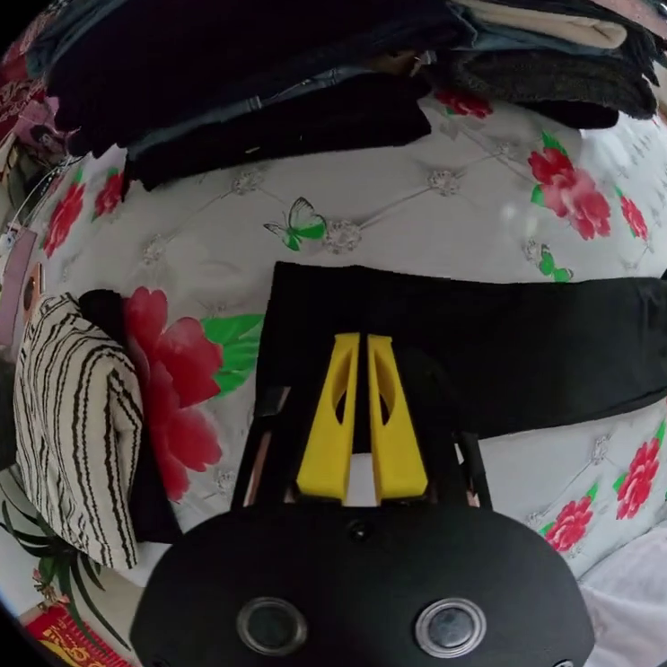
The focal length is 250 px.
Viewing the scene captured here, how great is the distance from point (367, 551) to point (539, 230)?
248 millimetres

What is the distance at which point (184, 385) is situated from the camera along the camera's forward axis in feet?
0.550

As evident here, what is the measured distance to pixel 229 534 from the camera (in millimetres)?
45

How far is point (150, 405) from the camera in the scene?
169mm

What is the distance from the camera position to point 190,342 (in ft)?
0.559

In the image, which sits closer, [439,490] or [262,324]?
[439,490]

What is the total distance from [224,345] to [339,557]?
0.503ft

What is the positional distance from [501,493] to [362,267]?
202 mm

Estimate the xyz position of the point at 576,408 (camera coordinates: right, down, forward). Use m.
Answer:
(0.200, 0.064, 0.141)

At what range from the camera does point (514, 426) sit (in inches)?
5.80

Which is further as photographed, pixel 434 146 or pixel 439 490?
pixel 434 146

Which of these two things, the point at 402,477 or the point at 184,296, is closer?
the point at 402,477

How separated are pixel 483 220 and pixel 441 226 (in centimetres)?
3.9

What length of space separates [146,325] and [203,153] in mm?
148

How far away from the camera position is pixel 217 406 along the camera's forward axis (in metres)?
0.165

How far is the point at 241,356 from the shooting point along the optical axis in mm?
167

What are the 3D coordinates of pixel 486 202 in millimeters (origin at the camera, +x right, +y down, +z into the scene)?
(122, -109, 166)

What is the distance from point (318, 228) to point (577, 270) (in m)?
0.231

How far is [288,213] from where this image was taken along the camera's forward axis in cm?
17.5

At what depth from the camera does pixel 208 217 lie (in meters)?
0.180

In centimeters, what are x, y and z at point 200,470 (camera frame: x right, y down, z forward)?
(-10.3, 10.1, 16.1)
